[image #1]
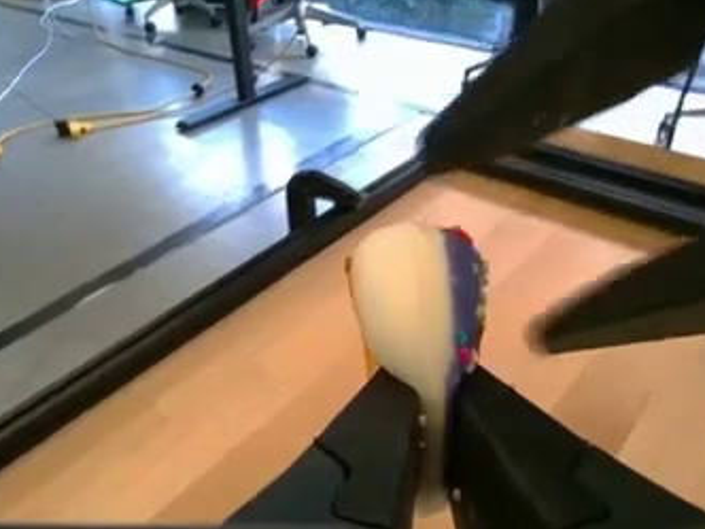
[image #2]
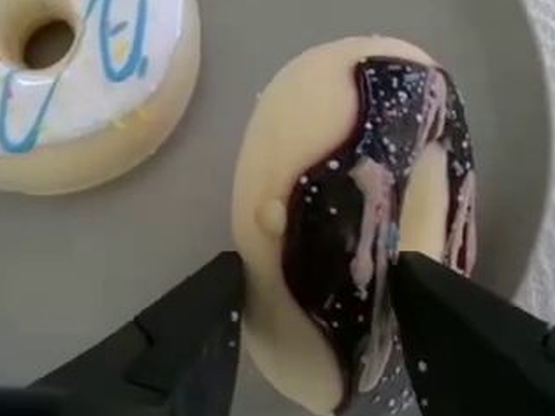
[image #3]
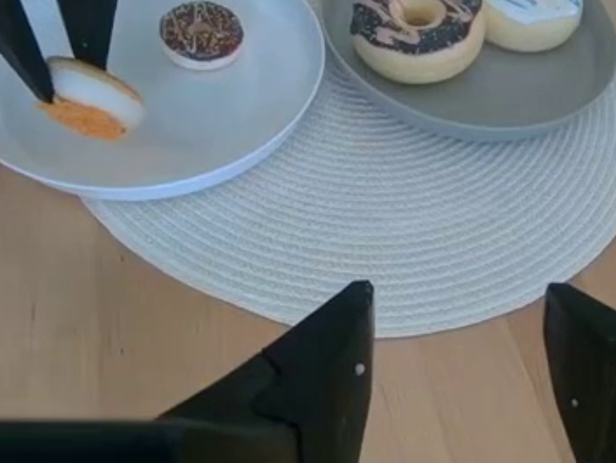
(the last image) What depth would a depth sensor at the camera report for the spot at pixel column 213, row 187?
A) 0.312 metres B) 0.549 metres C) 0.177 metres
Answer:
A
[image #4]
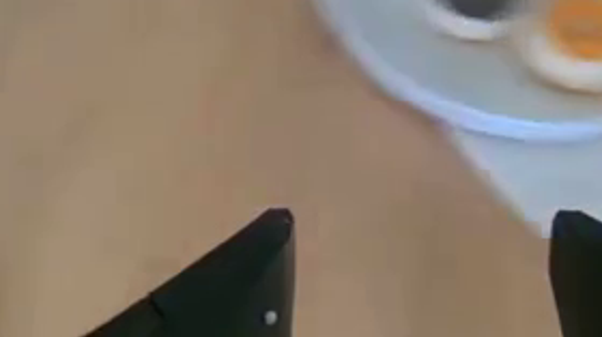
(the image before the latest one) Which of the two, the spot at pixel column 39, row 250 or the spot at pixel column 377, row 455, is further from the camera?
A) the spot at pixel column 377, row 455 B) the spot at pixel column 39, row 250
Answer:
B
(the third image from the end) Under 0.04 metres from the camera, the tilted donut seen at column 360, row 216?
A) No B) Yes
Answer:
A
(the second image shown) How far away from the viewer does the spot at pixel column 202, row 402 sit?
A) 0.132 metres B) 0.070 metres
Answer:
B
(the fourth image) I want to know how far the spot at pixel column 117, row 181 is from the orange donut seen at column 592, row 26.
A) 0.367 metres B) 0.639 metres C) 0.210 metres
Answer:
C
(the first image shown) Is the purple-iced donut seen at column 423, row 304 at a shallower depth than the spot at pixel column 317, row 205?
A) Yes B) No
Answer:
A
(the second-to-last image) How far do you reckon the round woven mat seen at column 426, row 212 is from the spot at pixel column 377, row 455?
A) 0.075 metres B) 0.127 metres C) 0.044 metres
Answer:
B
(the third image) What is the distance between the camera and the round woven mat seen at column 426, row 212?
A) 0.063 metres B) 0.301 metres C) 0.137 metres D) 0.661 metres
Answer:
B
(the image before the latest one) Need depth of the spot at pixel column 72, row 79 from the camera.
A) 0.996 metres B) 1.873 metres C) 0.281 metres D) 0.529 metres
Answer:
C
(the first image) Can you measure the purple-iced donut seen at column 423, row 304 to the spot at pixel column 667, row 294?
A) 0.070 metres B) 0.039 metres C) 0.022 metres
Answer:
B
